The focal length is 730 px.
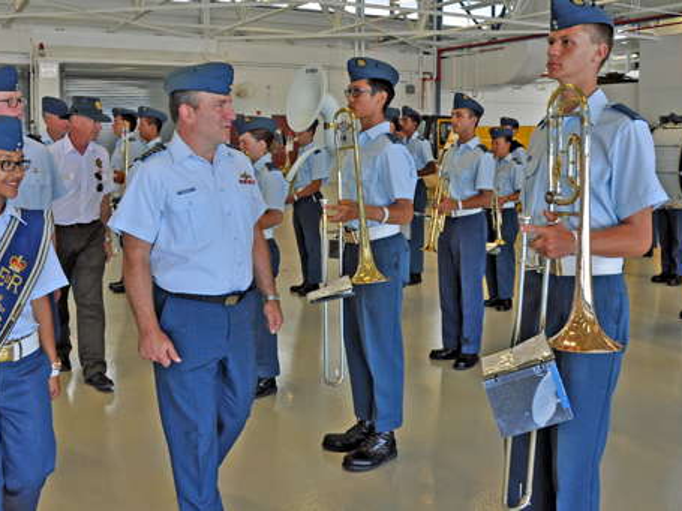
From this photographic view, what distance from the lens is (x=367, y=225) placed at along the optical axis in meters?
3.68

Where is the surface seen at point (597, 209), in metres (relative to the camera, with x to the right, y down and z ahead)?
(0.80, -0.15, 2.29)

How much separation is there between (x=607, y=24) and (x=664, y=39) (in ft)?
53.0

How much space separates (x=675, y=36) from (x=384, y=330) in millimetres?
15424

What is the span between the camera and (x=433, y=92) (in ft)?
74.5

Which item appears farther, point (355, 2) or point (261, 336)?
point (355, 2)

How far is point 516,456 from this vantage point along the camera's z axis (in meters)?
2.52

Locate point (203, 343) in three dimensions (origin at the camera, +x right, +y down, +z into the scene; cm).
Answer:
(-50, 32, 262)

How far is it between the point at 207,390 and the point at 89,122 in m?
2.97

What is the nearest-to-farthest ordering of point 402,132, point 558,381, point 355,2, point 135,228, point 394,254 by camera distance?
1. point 558,381
2. point 135,228
3. point 394,254
4. point 402,132
5. point 355,2

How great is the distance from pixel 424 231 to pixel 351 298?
20.4ft

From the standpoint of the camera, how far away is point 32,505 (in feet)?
8.03

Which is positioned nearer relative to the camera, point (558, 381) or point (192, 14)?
point (558, 381)

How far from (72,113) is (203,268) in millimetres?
2980

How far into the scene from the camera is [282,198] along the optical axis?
525 centimetres

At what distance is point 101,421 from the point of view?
4.33 m

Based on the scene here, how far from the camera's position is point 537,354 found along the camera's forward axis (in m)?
2.08

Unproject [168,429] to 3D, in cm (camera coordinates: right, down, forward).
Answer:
(-64, 64, 269)

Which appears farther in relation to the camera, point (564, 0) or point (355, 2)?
point (355, 2)

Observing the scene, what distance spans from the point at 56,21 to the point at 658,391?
17179 millimetres

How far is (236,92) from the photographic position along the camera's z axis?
65.2 feet

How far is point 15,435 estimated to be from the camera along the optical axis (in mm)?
2348

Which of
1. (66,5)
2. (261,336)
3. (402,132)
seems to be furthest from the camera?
(66,5)
